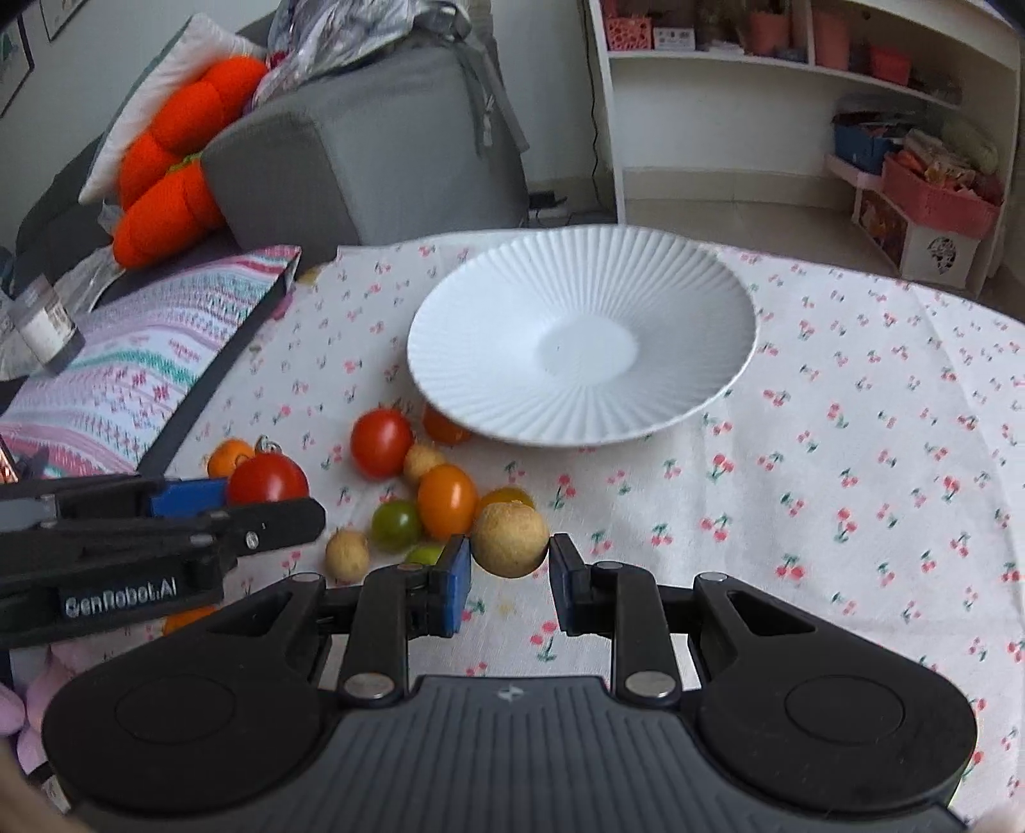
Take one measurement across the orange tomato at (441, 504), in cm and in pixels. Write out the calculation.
True size ~ 3.1 cm
Edge pixels: (419, 515), (476, 488)
Apparent size = sqrt((476 - 419)**2 + (515 - 488)**2) = 63 px
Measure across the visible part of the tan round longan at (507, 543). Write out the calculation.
True size ~ 2.3 cm
Edge pixels: (499, 576), (518, 502)
Apparent size = sqrt((518 - 499)**2 + (576 - 502)**2) = 76 px
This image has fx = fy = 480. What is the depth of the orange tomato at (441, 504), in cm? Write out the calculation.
Distance = focal length * true size / apparent size = 480 * 3.1 / 63 = 23.6 cm
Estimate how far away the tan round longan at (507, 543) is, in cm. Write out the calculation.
Distance = focal length * true size / apparent size = 480 * 2.3 / 76 = 14.5 cm
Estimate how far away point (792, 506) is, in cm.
21.3
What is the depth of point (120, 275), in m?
0.647
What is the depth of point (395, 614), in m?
0.076
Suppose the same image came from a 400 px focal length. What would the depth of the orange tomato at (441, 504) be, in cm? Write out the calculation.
Distance = focal length * true size / apparent size = 400 * 3.1 / 63 = 19.7 cm
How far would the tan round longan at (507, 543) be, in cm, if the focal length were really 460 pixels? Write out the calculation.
Distance = focal length * true size / apparent size = 460 * 2.3 / 76 = 13.9 cm
